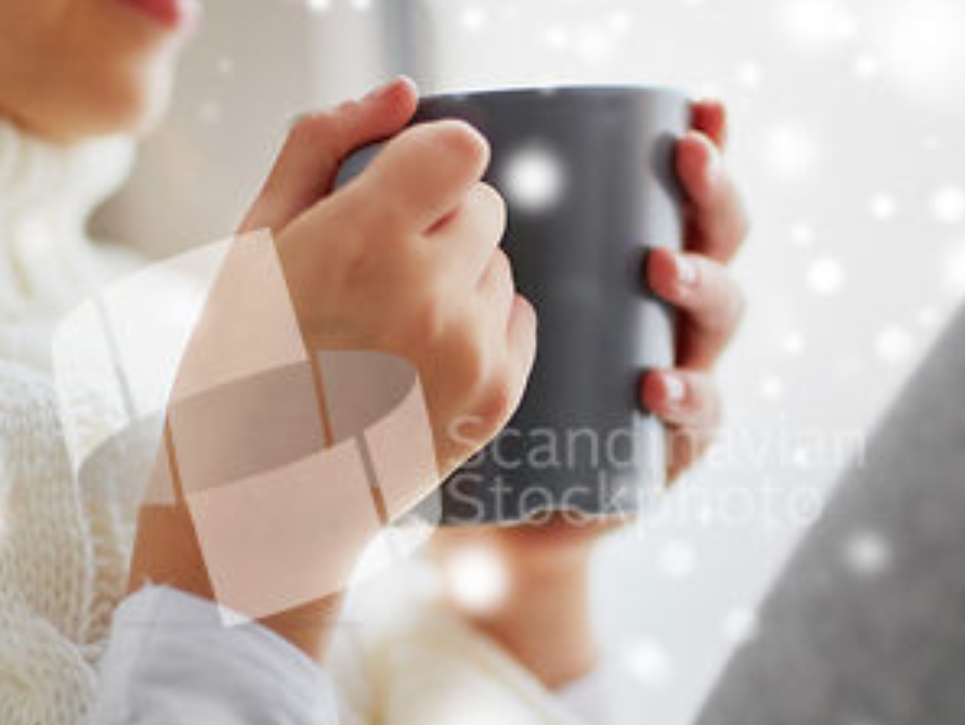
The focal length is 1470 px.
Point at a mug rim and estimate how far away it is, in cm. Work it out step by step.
Location: (553, 92)
Endpoints: (420, 95), (683, 89)
Size in the image = sqrt((683 - 420)**2 + (95 - 89)**2) = 263 px
Actual size ~ 8.3 cm
Depth = focal length * actual size / size in the image = 1470 * 8.3 / 263 = 46.4 cm
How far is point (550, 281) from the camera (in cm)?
48.1
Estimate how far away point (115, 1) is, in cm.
59.9
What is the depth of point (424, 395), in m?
0.47
